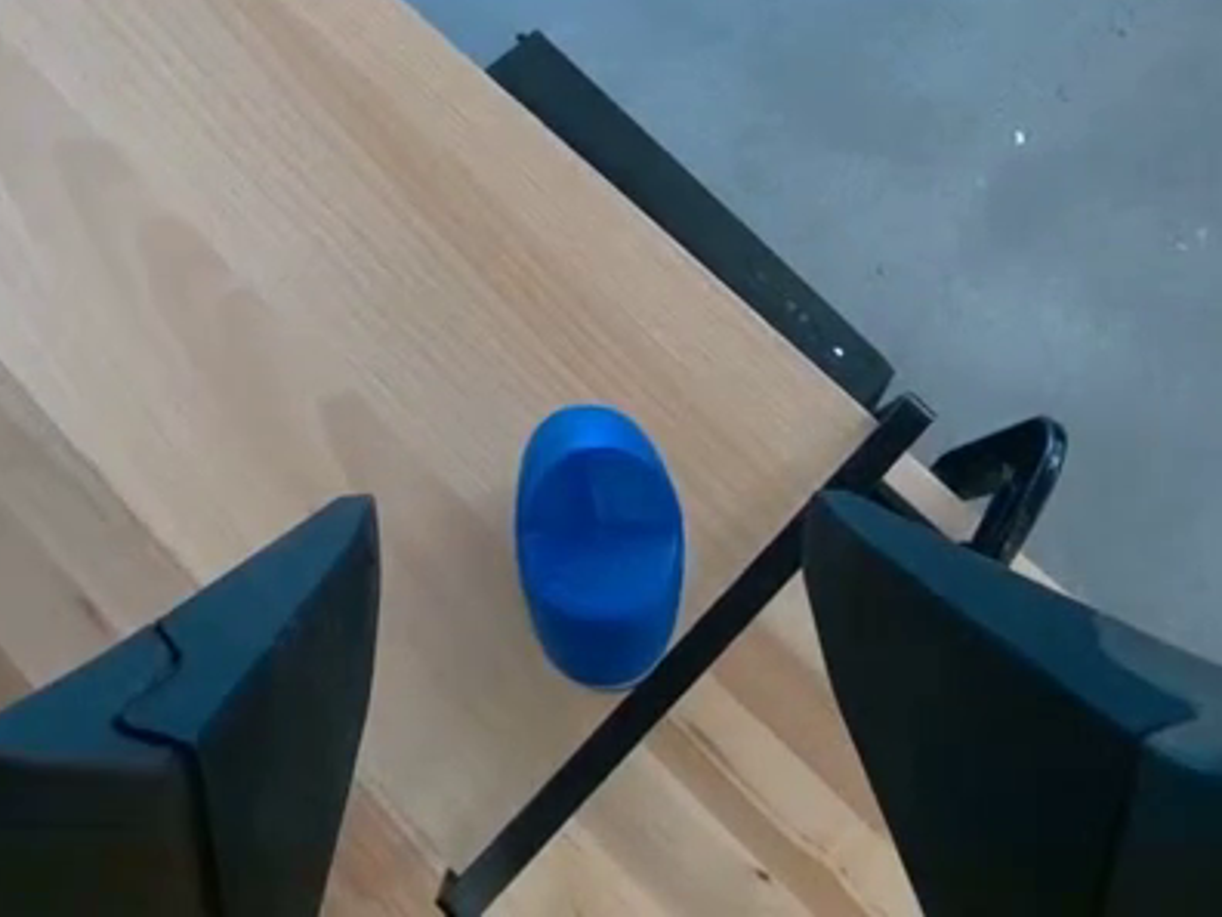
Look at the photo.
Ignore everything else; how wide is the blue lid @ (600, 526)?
My estimate is 3.9 centimetres.
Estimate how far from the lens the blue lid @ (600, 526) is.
Depth: 23.7 centimetres.
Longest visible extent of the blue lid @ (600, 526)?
7.0 centimetres or so.
